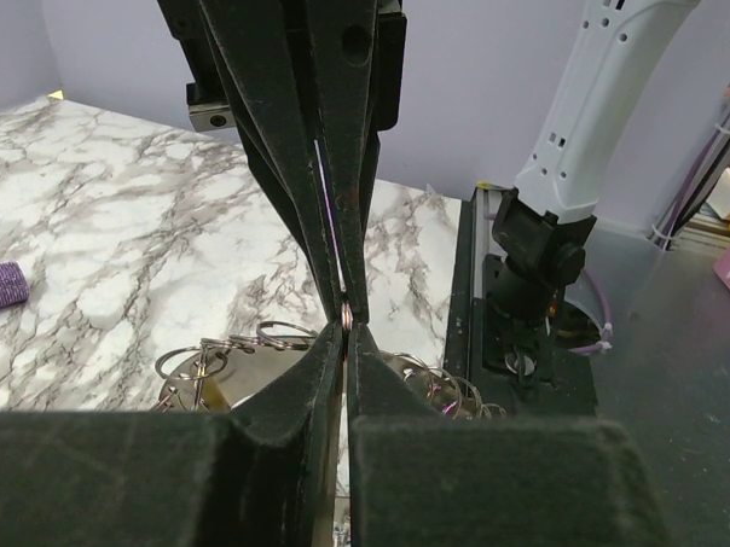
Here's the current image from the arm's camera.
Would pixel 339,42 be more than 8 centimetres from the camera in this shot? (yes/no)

Yes.

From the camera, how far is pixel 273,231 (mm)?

589

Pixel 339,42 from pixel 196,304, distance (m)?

0.394

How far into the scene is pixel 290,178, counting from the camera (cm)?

13.3

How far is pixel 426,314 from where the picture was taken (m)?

0.516

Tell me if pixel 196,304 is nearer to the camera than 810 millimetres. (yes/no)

Yes.

